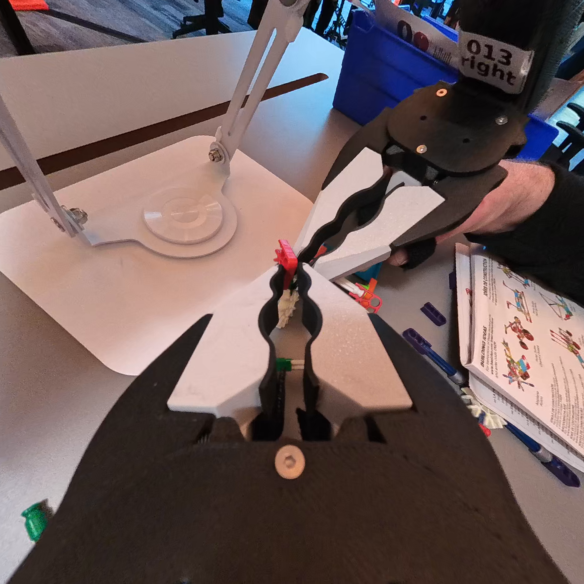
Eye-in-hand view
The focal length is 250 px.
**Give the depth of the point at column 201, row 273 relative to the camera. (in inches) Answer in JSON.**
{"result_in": 7.5}

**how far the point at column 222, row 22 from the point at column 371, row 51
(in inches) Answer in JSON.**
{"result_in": 113.4}

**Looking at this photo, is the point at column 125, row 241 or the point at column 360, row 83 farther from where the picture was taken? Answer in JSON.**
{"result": "point at column 360, row 83"}

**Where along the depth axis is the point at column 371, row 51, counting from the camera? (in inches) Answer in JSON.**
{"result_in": 12.3}

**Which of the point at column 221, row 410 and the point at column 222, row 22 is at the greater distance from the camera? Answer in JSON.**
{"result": "point at column 222, row 22"}

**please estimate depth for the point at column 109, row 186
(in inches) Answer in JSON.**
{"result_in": 8.2}

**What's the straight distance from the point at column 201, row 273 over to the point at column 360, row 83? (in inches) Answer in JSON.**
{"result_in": 14.1}

